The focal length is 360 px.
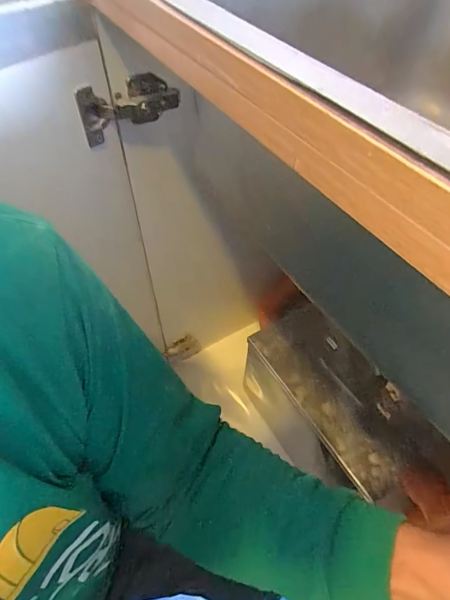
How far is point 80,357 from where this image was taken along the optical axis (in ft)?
0.702

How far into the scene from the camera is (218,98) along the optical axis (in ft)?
0.698

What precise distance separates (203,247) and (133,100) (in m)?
0.444

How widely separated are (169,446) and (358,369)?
436 mm

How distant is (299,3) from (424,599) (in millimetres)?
548

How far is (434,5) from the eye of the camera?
0.427 meters

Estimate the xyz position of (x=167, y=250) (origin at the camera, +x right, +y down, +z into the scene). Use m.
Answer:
(-0.137, -0.118, 0.865)

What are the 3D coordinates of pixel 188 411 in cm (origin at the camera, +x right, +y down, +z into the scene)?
(-3.3, 10.1, 33.0)

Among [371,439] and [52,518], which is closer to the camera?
[52,518]

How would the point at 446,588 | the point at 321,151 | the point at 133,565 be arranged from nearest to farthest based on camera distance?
the point at 321,151 < the point at 446,588 < the point at 133,565

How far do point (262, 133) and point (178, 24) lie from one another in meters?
0.097

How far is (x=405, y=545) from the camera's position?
8.87 inches

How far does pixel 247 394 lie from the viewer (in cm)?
88.5

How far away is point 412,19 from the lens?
0.437 meters

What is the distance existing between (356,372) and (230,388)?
1.233 ft

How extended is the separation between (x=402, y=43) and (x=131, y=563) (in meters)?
0.735

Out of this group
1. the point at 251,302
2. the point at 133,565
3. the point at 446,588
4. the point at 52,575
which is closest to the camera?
the point at 446,588

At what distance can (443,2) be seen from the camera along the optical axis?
42.7 cm

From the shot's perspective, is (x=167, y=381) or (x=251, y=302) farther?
(x=251, y=302)

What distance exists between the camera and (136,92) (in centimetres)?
40.2

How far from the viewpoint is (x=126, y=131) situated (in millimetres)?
436

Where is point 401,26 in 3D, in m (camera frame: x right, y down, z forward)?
(0.215, -0.333, 0.442)

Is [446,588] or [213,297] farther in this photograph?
[213,297]
